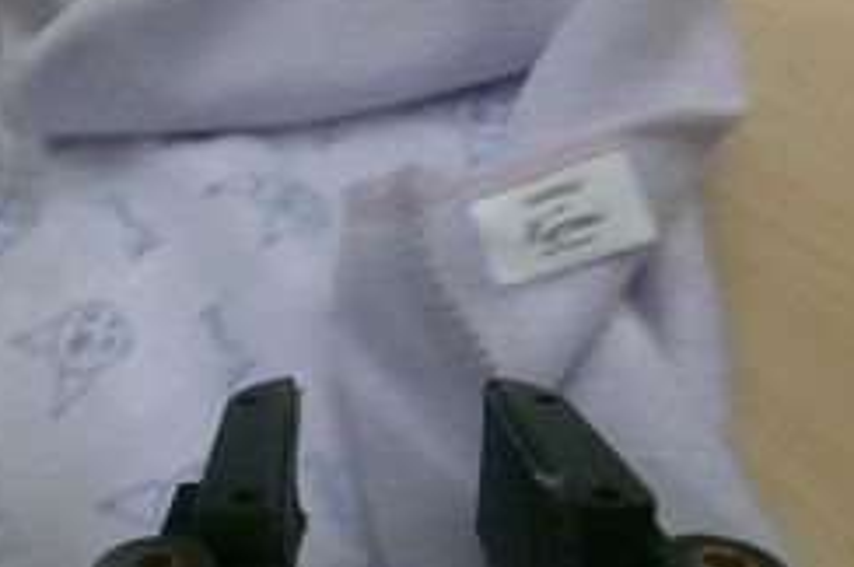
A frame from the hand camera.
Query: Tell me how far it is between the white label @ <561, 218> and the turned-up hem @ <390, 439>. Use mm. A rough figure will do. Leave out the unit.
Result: 50
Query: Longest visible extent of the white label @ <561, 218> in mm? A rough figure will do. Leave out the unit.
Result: 30
